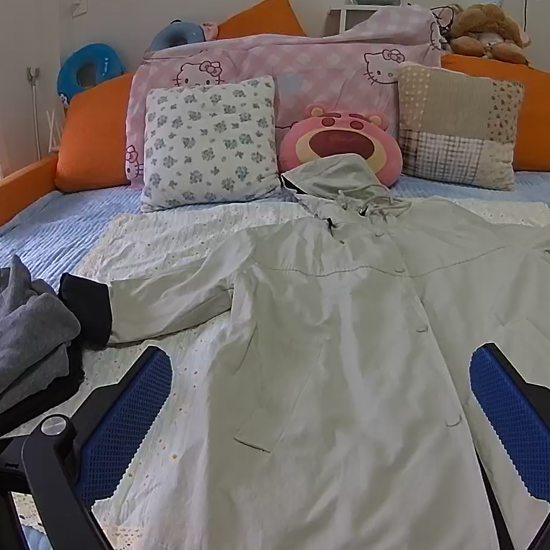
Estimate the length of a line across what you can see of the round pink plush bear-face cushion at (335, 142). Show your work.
True size ~ 33.7 cm
Opposite edges: (286, 135), (400, 152)
Size in pixels = sqrt((400 - 286)**2 + (152 - 135)**2) = 115 px
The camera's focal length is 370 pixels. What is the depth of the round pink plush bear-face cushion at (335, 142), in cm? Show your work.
Distance from the camera = focal length * true size / size in pixels = 370 * 33.7 / 115 = 108.4 cm
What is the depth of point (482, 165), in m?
1.037
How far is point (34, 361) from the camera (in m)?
0.350
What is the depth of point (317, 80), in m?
1.120
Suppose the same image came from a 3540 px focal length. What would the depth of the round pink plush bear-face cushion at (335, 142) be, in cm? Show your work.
Distance from the camera = focal length * true size / size in pixels = 3540 * 33.7 / 115 = 1037.4 cm
